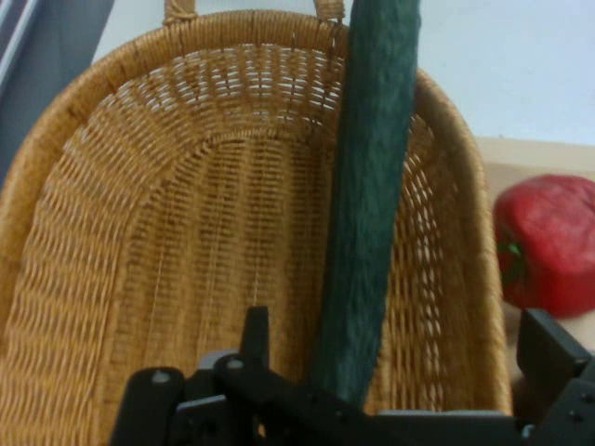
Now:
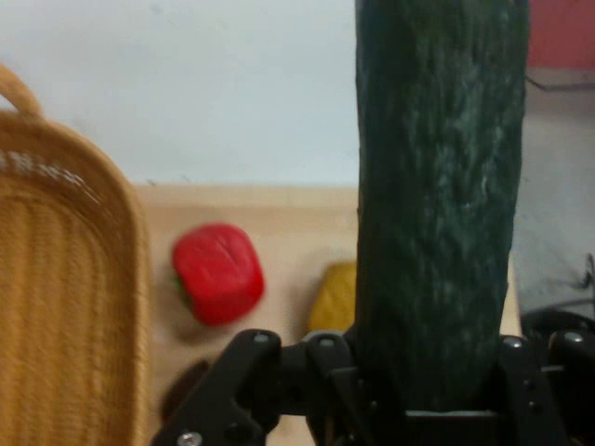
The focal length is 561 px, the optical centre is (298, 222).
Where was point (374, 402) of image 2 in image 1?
moved
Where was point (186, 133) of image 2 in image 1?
[476, 81]
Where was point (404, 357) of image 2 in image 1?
moved
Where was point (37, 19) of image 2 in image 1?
out of view
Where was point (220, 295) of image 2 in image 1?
[582, 265]
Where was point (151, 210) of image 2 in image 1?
hidden
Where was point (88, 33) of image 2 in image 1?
out of view
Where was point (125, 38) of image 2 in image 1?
out of view
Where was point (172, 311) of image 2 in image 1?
hidden
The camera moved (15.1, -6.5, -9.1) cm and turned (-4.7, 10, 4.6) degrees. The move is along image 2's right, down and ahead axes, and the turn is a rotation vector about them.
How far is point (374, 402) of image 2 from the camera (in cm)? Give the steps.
Same point in image 1: it moved, so can't triangulate
Estimated depth ≈ 11.3 cm
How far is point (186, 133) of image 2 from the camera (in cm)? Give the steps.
Same point in image 1: (476, 81)
Lens distortion: small
Corrected for the turn = (476, 81) rotated by (4.7, -10, -4.6) degrees = (363, 27)
Disparity in x = 363 - 186 = 177 px
Pixels from centre = 363 - 298 = 65 px
Depth = (focal length × move right - pixels from centre × move ahead) / disparity = (561 × 15.1 - 65 × (-9.1)) / 177 = (8471.1 - (-591.5)) / 177 = 9062.6 / 177 = 51.2 cm
